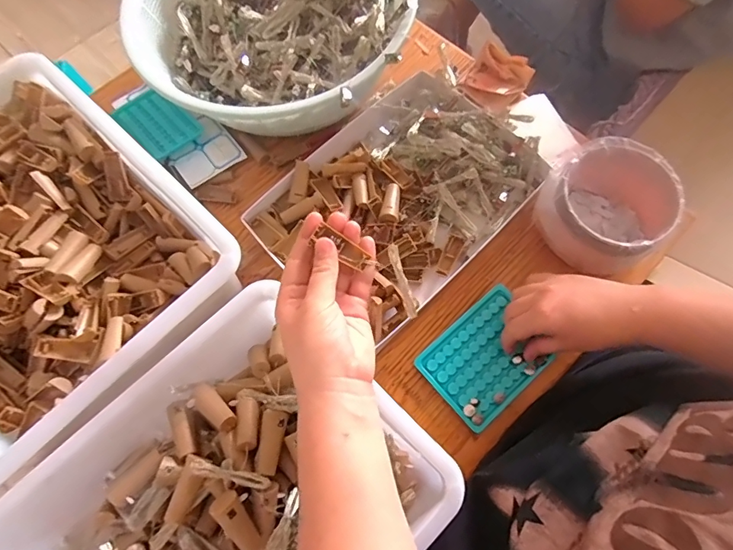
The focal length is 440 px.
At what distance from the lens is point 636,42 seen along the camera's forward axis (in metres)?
0.731

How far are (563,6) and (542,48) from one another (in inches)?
2.84

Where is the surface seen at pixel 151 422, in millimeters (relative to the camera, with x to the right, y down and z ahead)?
(-195, 135, 410)

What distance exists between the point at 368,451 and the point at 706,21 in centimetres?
81.8

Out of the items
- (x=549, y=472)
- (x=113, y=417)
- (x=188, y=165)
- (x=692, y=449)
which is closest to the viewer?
(x=692, y=449)

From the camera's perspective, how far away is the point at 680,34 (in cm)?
68.3

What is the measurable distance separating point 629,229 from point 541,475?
0.298 meters

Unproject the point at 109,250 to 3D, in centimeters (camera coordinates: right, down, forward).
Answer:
(-26.1, -2.5, 46.3)

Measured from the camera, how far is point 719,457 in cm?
23.0

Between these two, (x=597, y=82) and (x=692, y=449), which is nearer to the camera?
(x=692, y=449)

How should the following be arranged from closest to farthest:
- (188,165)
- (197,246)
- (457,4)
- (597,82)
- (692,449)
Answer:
1. (692,449)
2. (197,246)
3. (188,165)
4. (597,82)
5. (457,4)

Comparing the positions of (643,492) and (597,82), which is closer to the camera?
(643,492)

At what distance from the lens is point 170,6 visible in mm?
565

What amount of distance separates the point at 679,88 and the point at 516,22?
29.1 centimetres

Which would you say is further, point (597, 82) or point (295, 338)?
point (597, 82)

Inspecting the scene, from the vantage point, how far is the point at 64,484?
455 millimetres

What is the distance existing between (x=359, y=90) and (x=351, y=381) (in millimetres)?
321

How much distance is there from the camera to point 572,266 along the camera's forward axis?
46.8 cm

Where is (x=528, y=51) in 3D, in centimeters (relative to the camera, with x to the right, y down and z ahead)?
(30.8, -42.2, 80.4)

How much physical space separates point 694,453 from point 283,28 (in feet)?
1.836

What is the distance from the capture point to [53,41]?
1.424m

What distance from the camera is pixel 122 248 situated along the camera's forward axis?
0.471 m

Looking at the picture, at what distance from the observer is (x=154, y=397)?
399 millimetres
